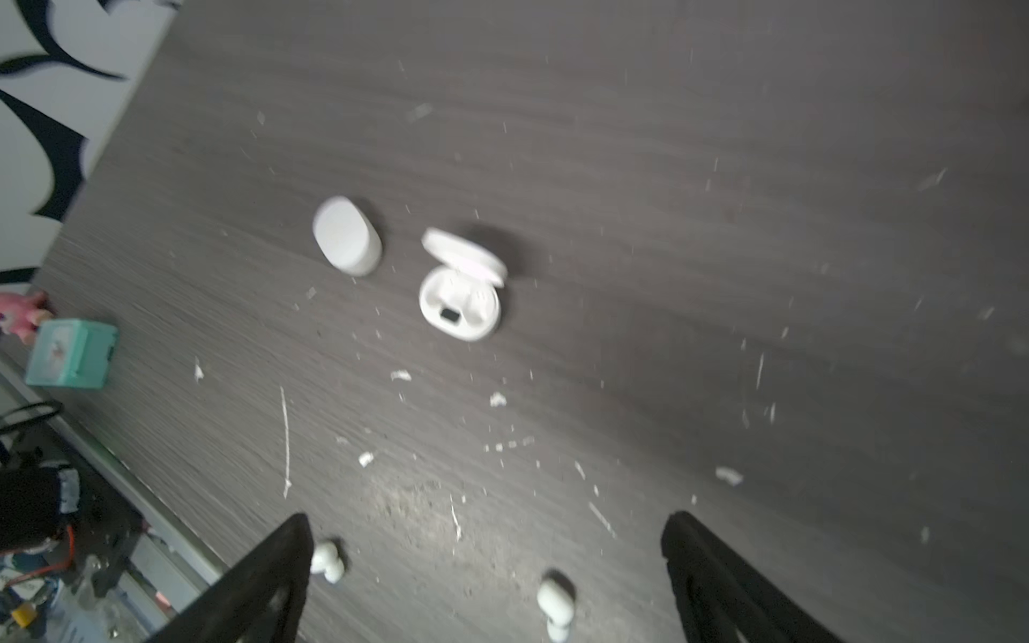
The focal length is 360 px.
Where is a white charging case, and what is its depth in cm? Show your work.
Pixel: (459, 300)
Edge pixels: (451, 335), (467, 240)
Apparent size = √((467 - 451)² + (335 - 240)²) = 96 px
Physical size ≈ 6.1 cm
Distance from the camera = focal length × physical size / apparent size = 360 × 6.1 / 96 = 22.9 cm
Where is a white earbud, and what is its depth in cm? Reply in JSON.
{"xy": [327, 561], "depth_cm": 24.1}
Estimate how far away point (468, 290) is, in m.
0.244
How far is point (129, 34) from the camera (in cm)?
48.9
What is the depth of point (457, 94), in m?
0.308
